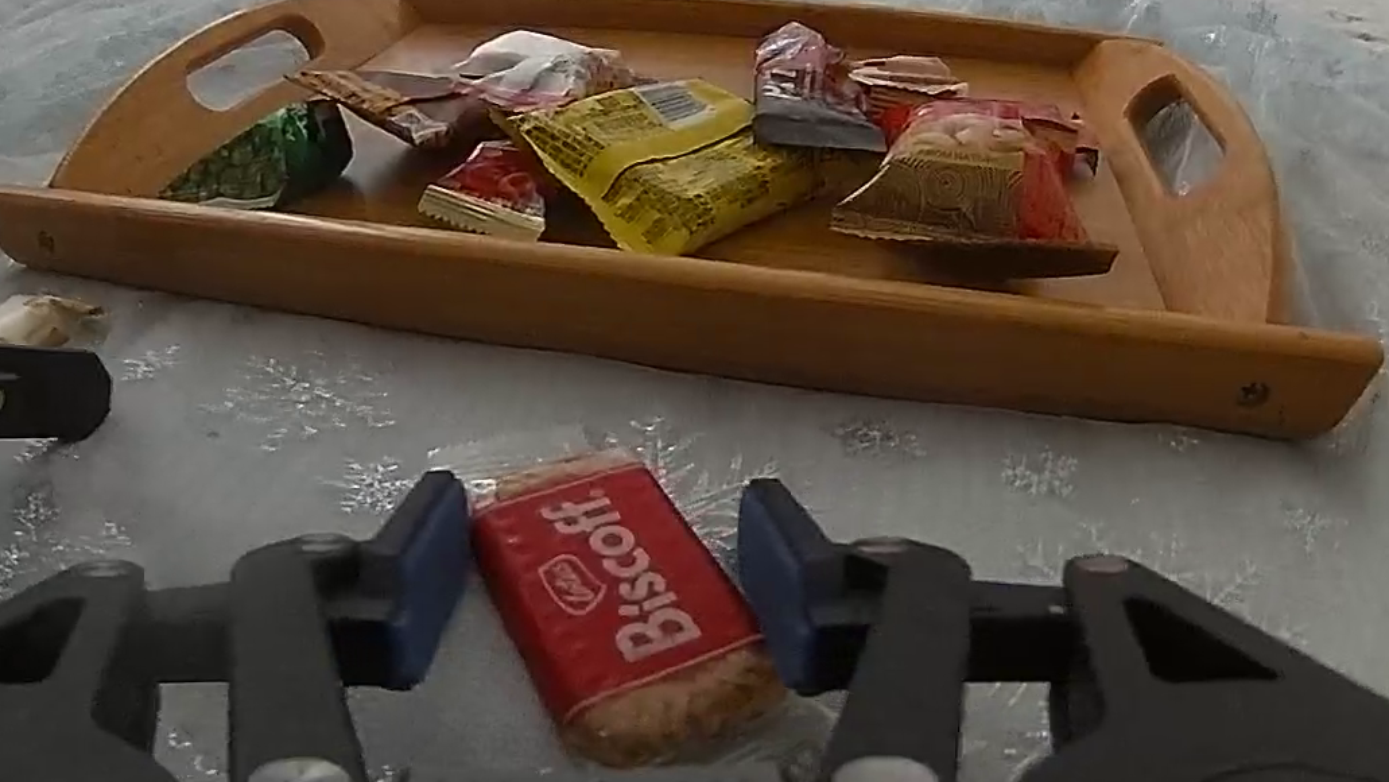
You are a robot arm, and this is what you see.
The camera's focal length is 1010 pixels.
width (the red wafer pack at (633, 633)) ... 0.029 m
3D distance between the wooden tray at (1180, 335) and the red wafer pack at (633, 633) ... 0.131 m
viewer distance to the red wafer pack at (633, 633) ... 0.124 m
